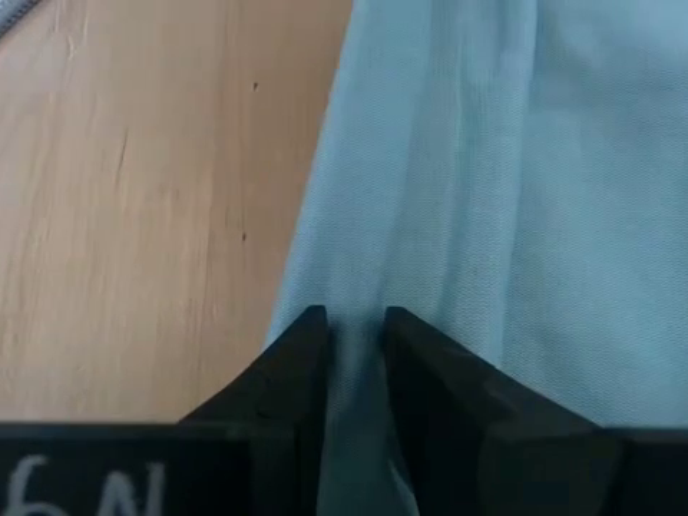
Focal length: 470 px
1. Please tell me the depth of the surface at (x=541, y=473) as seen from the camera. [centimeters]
5.3 cm.
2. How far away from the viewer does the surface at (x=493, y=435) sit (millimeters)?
61 mm.
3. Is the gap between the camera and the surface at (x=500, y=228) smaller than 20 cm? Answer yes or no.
Yes.
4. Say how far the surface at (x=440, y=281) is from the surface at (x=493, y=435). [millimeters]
56 mm.
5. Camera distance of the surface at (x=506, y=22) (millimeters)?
133 mm.
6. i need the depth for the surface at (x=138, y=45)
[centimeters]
14.0 cm.
